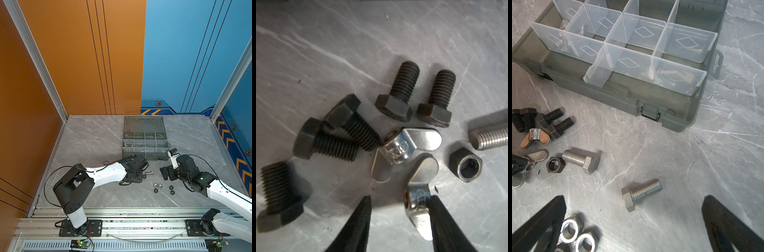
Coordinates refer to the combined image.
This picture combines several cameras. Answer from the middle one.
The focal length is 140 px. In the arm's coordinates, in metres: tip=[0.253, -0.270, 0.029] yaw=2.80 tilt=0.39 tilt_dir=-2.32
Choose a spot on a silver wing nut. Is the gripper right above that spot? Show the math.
Silver wing nut: at (417, 204)
Spot straight below the gripper: (396, 190)
Gap right in the picture ≈ 0.013 m
Gap up in the picture ≈ -0.004 m
Picture right, in the arm's axes = (cos(yaw), sin(yaw)) = (cos(2.80), sin(2.80)) = (-0.942, 0.335)
Picture up, in the arm's axes = (-sin(yaw), cos(yaw)) = (-0.335, -0.942)
Move = gap right × picture right + gap up × picture up = 0.013 × (-0.942, 0.335) + (-0.004) × (-0.335, -0.942) = (-0.011, 0.008) m
Goal = tip + move = (0.253, -0.270) + (-0.011, 0.008) = (0.242, -0.262) m
Distance to move = √((-0.011)² + 0.008²) = 0.014 m
Lined up (within 0.02 m)? 0.014 < 0.02, so yes
